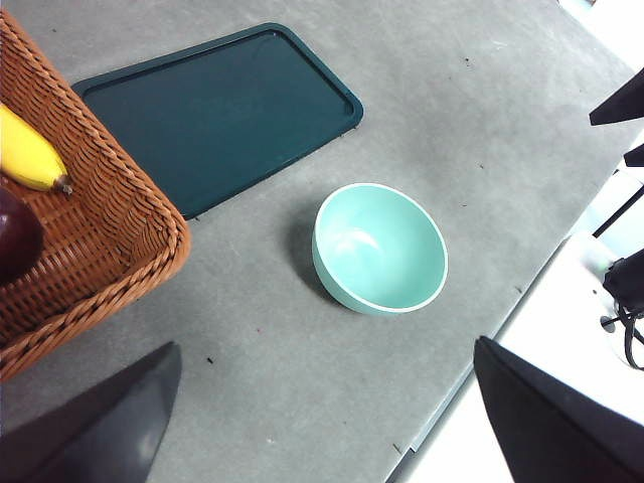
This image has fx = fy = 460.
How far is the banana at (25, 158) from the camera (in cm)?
31.3
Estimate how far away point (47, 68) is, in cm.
34.1
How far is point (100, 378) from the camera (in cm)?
31.1
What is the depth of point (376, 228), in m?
0.439
